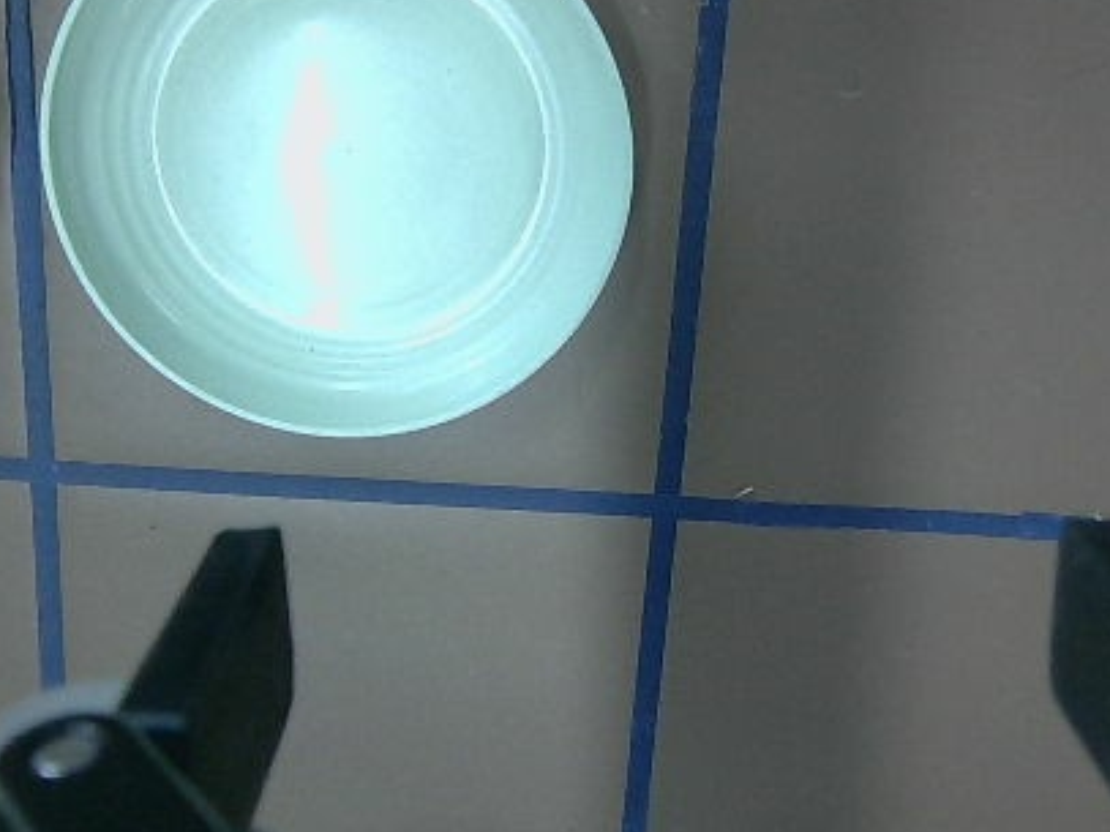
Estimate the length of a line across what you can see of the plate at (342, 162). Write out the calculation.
Actual size ≈ 19.7 cm
Edge pixels: (42, 147), (631, 147)
Size in the image = 631 - 42 = 589 px
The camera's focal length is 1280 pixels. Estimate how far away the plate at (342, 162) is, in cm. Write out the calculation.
Depth = focal length × actual size / size in the image = 1280 × 19.7 / 589 = 42.8 cm
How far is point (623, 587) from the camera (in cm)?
49.8
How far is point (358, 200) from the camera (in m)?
0.448
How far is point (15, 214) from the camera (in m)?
0.457
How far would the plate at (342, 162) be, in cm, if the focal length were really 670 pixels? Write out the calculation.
Depth = focal length × actual size / size in the image = 670 × 19.7 / 589 = 22.4 cm
